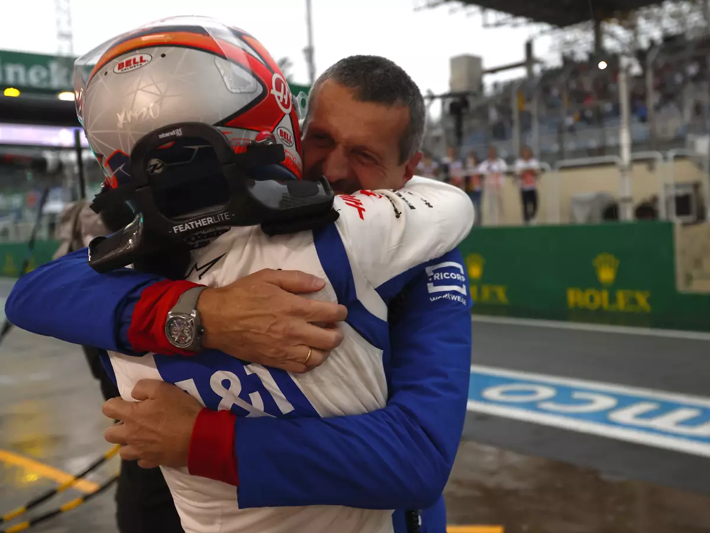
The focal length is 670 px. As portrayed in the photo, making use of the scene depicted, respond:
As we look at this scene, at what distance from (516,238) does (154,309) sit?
10255mm

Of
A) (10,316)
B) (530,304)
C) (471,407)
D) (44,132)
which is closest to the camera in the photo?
(10,316)

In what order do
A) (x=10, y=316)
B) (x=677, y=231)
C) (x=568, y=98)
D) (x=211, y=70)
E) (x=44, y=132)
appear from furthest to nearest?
(x=568, y=98)
(x=677, y=231)
(x=44, y=132)
(x=10, y=316)
(x=211, y=70)

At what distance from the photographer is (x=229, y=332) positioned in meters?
1.03

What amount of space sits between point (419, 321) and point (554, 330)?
851 centimetres

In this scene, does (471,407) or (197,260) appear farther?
(471,407)

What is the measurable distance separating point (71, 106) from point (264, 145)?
1.88 metres

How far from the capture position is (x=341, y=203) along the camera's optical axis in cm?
109

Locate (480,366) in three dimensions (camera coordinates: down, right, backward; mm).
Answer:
(1086, 1356, -7285)

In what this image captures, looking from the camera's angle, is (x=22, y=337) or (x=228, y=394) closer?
(x=228, y=394)

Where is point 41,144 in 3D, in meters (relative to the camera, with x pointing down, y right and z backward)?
(-0.70, -1.79, -3.85)

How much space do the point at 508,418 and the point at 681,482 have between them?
160 cm

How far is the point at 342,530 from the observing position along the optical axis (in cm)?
113

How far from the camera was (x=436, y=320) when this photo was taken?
1.24m

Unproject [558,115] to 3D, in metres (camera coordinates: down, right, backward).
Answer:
(-3.48, 4.68, -15.47)

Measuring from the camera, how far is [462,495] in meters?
4.07

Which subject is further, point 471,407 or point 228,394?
point 471,407

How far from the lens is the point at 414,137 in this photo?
4.84 feet

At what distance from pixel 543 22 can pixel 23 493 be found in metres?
11.4

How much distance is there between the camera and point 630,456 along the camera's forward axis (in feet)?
14.8

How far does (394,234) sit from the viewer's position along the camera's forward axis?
3.59ft

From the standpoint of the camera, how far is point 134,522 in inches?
83.0

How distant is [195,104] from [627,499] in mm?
3713
